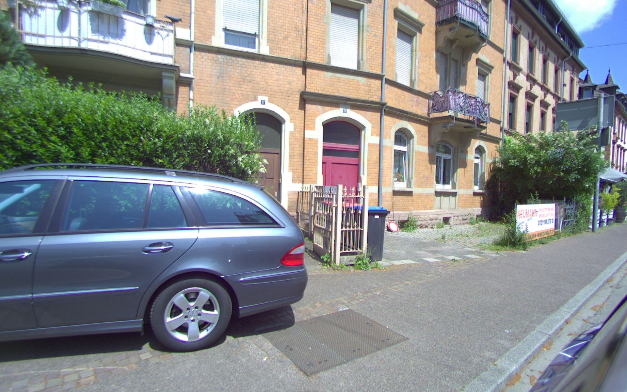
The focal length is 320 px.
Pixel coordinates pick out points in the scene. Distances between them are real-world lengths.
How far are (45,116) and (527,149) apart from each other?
1604cm

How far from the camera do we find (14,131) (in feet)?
12.3

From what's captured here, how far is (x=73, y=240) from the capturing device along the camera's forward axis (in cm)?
242

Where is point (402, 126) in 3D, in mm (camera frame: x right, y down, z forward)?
(3194, -2173, 11157)

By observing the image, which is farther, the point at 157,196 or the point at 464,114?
the point at 464,114

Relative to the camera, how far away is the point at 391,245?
8.06 metres

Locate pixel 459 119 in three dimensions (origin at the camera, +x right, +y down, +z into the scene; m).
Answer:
(5.52, -2.56, 11.89)

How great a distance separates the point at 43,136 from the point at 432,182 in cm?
1161

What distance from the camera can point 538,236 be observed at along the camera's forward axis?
9506 millimetres

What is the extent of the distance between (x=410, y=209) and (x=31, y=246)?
10.8m

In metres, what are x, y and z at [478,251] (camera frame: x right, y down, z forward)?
(4.01, 1.34, 7.66)

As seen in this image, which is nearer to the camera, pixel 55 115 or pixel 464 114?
pixel 55 115

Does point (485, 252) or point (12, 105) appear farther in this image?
point (485, 252)

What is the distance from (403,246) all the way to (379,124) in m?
3.90

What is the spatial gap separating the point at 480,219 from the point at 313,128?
9.59m

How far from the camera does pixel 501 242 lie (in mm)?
8698

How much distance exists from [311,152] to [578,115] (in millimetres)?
12014

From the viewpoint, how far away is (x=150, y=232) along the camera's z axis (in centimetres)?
264

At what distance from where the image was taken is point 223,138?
15.7 feet

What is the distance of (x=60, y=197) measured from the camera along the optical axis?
101 inches

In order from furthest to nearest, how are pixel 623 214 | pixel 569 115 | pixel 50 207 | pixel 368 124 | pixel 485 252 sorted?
pixel 623 214
pixel 569 115
pixel 368 124
pixel 485 252
pixel 50 207

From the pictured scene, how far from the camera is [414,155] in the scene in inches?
459

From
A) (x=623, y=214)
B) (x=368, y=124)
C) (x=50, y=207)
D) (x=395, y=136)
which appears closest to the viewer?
(x=50, y=207)
